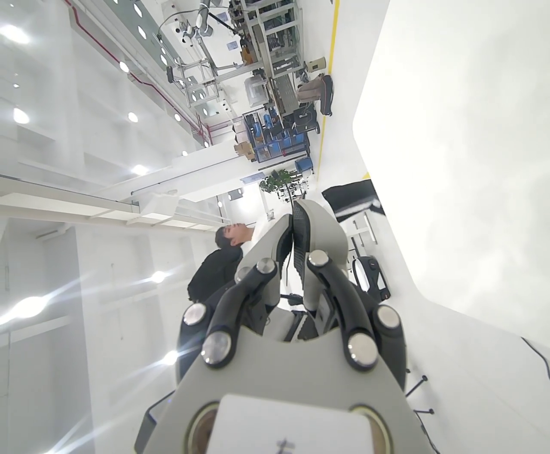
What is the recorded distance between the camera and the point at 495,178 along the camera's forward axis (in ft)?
0.852

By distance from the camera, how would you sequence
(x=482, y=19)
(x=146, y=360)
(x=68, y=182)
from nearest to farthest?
(x=482, y=19), (x=68, y=182), (x=146, y=360)

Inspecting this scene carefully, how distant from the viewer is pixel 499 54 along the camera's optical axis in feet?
0.698

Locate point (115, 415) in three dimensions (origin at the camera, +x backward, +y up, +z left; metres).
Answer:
(-3.429, -3.665, 3.182)

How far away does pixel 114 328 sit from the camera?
12.943ft

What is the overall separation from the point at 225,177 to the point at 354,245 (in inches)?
146.76

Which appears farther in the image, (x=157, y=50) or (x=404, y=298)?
(x=157, y=50)

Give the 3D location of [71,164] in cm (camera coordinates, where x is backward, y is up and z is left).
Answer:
(-370.7, 93.9, 425.2)

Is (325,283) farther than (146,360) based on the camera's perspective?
No

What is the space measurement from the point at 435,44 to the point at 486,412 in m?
2.669

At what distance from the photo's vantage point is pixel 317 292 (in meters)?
0.088

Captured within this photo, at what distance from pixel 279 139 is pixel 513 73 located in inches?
189.83

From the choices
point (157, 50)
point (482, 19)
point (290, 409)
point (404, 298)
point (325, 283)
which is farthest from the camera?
point (157, 50)

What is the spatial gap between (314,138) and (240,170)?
2.193m

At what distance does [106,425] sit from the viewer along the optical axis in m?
3.262

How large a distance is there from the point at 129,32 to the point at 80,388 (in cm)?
774.9

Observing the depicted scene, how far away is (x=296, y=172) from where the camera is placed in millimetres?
5914

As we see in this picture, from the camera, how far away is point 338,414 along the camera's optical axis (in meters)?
0.045

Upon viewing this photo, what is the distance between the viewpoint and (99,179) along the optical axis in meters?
4.267

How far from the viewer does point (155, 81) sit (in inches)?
218.53

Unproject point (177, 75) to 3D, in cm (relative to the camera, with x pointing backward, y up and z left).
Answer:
(-385.6, 275.7, 230.0)

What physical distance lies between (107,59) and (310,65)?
570.7cm

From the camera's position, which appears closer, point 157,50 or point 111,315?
point 111,315
